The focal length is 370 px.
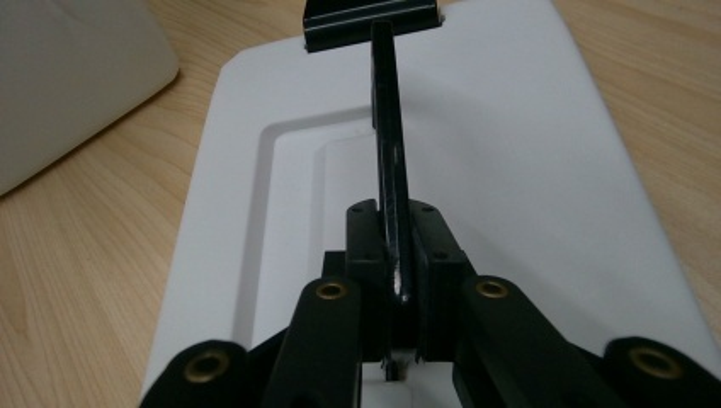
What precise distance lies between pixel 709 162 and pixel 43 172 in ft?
1.187

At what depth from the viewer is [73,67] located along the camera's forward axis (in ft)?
0.668

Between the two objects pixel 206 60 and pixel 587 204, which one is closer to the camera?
pixel 587 204

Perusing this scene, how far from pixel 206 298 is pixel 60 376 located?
11.0 cm

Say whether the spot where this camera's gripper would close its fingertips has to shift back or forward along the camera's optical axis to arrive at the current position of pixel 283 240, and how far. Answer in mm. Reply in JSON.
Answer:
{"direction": "forward", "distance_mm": 41}

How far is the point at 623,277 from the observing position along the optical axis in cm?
10.2

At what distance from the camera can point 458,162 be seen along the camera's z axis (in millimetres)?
155

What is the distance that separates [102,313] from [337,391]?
18.7 cm

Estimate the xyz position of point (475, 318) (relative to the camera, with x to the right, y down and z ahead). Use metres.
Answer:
(0.020, 0.020, 0.064)

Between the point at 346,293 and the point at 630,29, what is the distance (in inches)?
8.40

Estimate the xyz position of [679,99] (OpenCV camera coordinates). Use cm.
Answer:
(14.6, -4.8, 16.7)

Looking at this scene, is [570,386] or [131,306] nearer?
[570,386]

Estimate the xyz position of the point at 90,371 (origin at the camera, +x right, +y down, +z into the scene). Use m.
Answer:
(-0.126, 0.078, 0.172)

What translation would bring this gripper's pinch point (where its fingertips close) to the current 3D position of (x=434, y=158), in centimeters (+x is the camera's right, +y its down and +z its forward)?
(2.4, -2.8, 4.8)

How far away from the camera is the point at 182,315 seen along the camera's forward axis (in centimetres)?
12.6

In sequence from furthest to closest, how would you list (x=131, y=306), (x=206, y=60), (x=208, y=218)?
1. (x=206, y=60)
2. (x=131, y=306)
3. (x=208, y=218)

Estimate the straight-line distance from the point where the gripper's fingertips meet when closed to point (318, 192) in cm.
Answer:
6.0

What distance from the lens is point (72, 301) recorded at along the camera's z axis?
0.191 metres

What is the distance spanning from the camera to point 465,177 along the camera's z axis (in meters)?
0.149

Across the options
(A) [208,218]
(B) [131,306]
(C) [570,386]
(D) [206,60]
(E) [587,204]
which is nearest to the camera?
(C) [570,386]

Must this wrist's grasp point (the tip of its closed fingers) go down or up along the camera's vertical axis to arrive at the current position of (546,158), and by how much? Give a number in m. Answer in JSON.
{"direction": "up", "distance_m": 0.026}

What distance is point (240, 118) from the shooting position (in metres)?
0.186

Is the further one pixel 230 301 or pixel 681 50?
pixel 681 50

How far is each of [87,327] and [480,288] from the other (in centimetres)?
19.9

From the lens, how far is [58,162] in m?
0.240

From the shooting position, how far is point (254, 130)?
0.180 metres

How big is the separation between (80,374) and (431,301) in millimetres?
185
